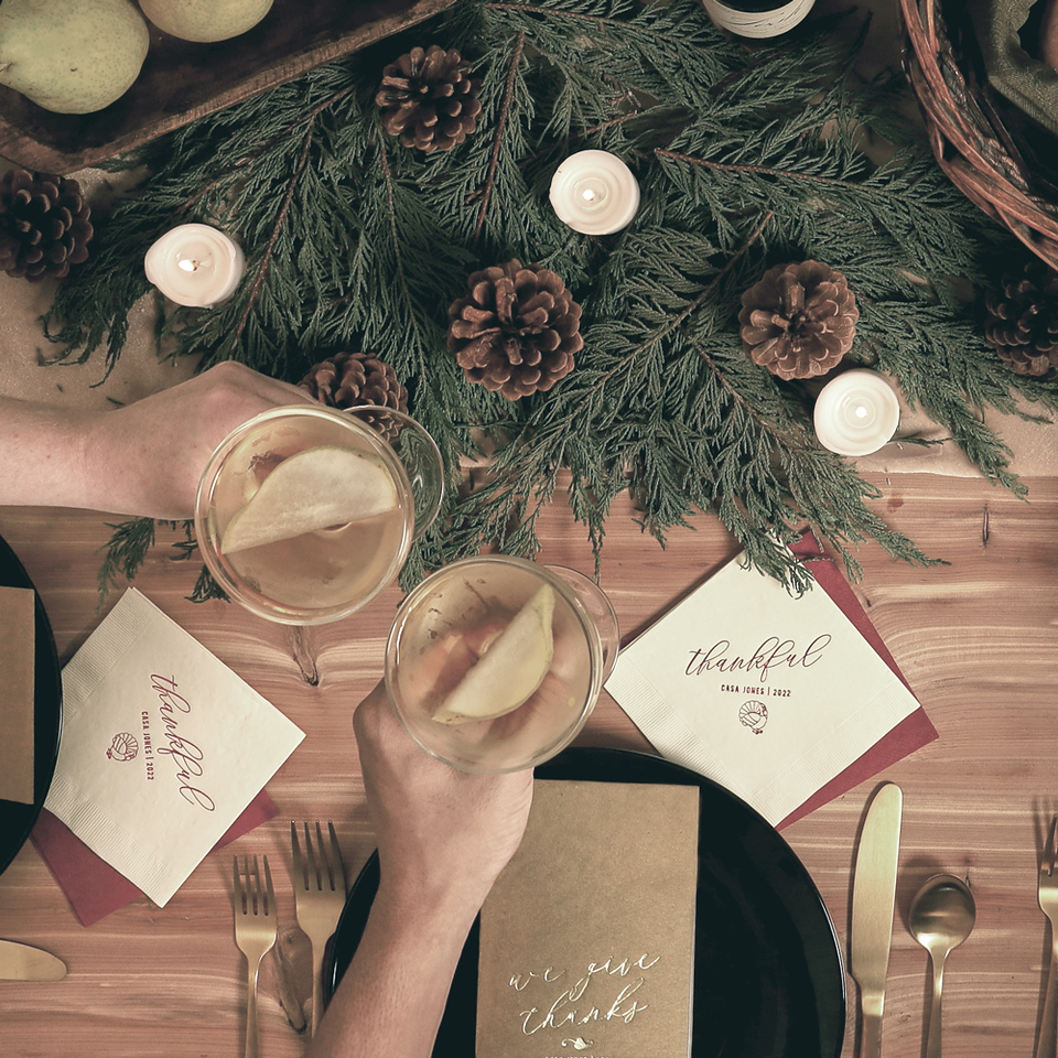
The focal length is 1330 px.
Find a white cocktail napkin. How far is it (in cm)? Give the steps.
Position in the image: (158, 747)
Edge pixels: (140, 593), (166, 902)
Apparent span = √((166 − 140)² + (902 − 593)²) = 310 px
True span ≈ 17.6 cm
Distance from the camera = focal length × true span / apparent span = 1330 × 17.6 / 310 = 75.5 cm
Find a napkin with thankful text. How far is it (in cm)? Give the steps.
Position in the image: (768, 691)
Edge pixels: (623, 651), (934, 737)
Apparent span = √((934 − 623)² + (737 − 651)²) = 323 px
True span ≈ 17.9 cm
Distance from the camera = focal length × true span / apparent span = 1330 × 17.9 / 323 = 73.7 cm
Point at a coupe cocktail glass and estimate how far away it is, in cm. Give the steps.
Position in the image: (292, 507)
Edge pixels: (206, 564), (435, 445)
Apparent span = √((435 − 206)² + (564 − 445)²) = 258 px
True span ≈ 11.9 cm
Distance from the camera = focal length × true span / apparent span = 1330 × 11.9 / 258 = 61.3 cm
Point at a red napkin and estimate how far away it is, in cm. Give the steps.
Position in the image: (902, 731)
Edge pixels: (813, 535), (871, 775)
Apparent span = √((871 − 813)² + (775 − 535)²) = 247 px
True span ≈ 13.7 cm
Distance from the camera = focal length × true span / apparent span = 1330 × 13.7 / 247 = 73.8 cm
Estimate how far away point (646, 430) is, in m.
0.71
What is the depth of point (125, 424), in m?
0.68
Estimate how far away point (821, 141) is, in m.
0.71
